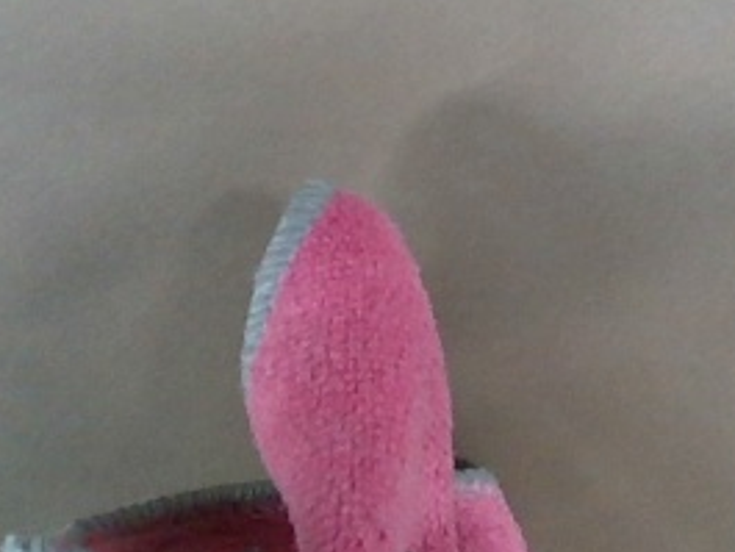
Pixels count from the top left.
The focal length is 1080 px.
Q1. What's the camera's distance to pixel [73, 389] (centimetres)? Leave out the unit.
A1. 22.9

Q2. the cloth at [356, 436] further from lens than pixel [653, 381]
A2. no

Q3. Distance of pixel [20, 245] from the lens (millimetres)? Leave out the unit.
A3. 217

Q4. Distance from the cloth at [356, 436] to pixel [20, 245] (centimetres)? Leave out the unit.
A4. 10.1

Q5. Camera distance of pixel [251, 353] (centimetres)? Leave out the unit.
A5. 16.1

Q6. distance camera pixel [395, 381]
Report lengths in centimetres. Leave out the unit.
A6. 15.3

